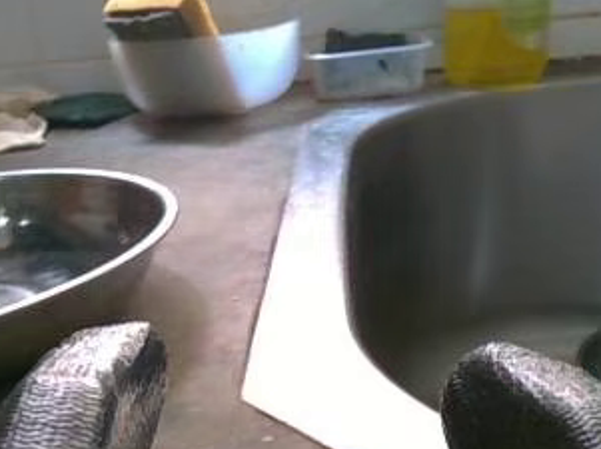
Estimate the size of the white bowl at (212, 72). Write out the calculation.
Real size ~ 12.1 cm
Edges: (122, 82), (297, 63)
Size in the image = sqrt((297 - 122)**2 + (82 - 63)**2) = 176 px
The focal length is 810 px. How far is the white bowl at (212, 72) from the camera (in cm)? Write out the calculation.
Depth = focal length * real size / size in the image = 810 * 12.1 / 176 = 55.7 cm
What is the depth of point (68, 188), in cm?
32.8
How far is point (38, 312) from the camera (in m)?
0.215
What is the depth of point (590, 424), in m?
0.075
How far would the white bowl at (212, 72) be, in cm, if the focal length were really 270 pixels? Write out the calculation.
Depth = focal length * real size / size in the image = 270 * 12.1 / 176 = 18.6 cm
